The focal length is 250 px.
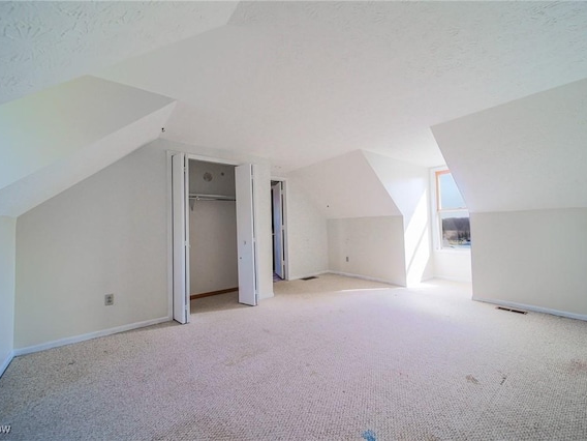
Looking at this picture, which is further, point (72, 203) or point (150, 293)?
point (150, 293)

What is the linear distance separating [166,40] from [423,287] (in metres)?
5.10

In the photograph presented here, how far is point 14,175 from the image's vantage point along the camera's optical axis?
153 centimetres

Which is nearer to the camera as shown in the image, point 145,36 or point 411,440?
point 145,36

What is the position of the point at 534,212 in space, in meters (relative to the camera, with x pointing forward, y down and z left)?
(3.47, -0.10, -3.22)

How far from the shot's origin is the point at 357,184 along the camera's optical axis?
482 cm

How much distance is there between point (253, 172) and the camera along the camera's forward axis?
383cm

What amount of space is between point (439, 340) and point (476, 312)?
1.23 metres

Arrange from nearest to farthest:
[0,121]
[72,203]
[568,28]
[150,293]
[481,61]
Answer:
[0,121] → [568,28] → [481,61] → [72,203] → [150,293]

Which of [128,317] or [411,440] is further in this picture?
[128,317]

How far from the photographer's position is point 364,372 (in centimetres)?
202

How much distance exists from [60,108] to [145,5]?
1.32 meters

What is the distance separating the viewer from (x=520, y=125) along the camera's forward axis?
2.73m

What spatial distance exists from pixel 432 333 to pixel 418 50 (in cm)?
266

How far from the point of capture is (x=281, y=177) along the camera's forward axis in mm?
5513

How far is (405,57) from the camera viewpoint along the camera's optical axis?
1.80 metres

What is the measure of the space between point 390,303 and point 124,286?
3603 mm

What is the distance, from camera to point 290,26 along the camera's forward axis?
1463 mm

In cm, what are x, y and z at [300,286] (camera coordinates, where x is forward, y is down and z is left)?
(498, 131, -12)

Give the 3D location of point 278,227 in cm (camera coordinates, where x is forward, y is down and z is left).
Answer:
(572, 16, 36)

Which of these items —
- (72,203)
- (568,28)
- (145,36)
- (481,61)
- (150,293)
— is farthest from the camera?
(150,293)

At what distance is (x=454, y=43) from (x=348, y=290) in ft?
12.5

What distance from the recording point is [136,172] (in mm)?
3026
